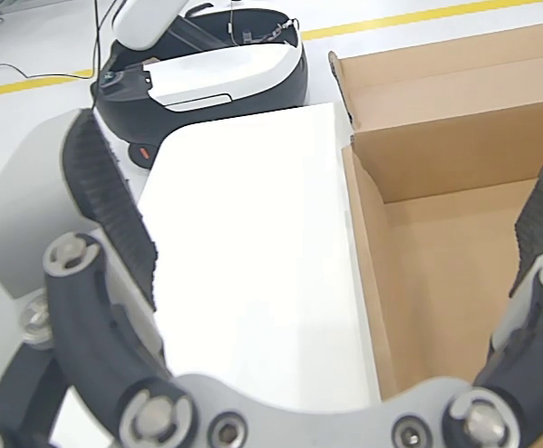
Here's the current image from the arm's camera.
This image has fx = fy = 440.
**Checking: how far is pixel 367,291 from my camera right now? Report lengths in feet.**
I'd estimate 0.8 ft.

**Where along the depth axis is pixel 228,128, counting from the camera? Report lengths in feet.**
That's 1.5 ft.

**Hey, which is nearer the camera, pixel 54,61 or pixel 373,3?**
Pixel 373,3 is closer.

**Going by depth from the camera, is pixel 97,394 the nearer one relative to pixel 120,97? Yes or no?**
yes

